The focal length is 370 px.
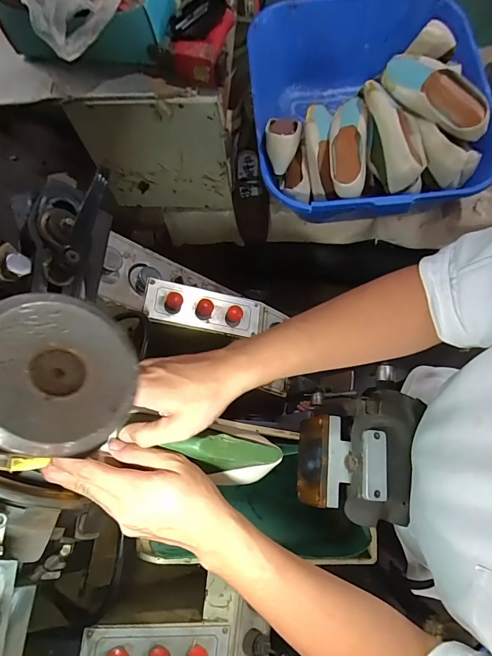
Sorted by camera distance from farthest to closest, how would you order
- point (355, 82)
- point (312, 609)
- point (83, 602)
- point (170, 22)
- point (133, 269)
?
point (355, 82) > point (133, 269) > point (170, 22) > point (83, 602) > point (312, 609)

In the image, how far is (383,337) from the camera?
381mm

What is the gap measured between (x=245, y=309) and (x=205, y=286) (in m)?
0.332

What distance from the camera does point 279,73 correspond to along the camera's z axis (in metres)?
1.060

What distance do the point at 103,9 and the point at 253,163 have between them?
0.423 meters

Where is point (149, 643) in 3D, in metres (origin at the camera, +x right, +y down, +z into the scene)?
(-0.153, 0.501, 0.530)

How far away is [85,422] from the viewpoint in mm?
111

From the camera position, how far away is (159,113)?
2.546ft

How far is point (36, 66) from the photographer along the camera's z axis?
80.7 cm

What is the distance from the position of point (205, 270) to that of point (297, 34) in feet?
2.314

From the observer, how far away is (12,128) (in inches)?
44.11

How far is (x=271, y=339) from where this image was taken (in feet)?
1.190

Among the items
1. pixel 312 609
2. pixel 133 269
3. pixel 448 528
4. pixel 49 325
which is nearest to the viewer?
pixel 49 325

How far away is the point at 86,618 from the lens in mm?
655

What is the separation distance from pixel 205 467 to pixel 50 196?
29.7cm

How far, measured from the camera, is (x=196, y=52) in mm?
715

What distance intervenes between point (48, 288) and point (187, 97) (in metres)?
0.576

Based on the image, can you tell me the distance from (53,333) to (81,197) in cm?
29.5

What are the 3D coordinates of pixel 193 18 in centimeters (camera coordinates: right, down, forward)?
(-9.2, -54.5, 76.3)

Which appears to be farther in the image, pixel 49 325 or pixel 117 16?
pixel 117 16

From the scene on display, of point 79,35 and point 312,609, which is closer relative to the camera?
point 312,609

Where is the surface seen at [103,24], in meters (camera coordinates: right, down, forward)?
(-0.230, -0.485, 0.699)
